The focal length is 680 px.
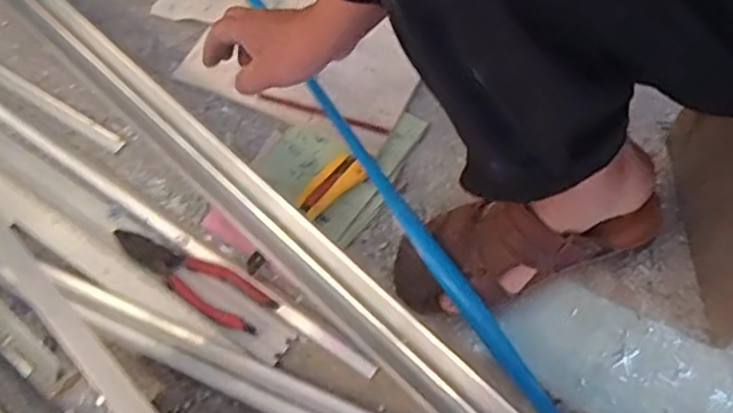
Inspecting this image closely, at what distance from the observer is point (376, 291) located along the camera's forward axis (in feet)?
2.168

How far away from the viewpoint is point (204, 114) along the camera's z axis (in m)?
0.751

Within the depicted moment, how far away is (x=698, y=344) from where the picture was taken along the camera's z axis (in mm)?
627

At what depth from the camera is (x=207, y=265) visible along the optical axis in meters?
0.665

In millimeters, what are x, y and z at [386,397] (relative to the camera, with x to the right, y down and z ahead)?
(18, 172, 613)

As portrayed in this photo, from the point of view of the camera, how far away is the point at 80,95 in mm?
772

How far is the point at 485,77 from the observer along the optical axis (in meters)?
0.368

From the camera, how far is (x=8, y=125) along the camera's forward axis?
747mm

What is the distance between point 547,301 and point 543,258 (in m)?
0.064

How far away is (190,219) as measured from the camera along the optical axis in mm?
693

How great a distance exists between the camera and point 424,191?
70.6 cm

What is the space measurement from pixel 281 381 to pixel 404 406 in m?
0.113

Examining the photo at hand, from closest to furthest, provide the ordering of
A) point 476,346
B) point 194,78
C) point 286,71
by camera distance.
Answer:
point 286,71 < point 476,346 < point 194,78

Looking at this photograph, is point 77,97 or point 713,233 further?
point 77,97

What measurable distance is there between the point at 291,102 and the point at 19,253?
31.5 cm

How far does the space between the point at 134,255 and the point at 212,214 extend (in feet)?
0.276

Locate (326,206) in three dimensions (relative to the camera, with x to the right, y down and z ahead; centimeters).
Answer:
(-4.0, 0.0, 68.6)

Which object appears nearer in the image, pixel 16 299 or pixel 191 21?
pixel 16 299

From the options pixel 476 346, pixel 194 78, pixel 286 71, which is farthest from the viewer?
pixel 194 78

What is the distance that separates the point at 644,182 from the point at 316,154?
1.060 ft

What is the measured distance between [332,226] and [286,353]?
13.4 cm

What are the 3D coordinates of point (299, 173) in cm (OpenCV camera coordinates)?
(-7.0, -3.4, 71.0)

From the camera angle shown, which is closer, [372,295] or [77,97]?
[372,295]
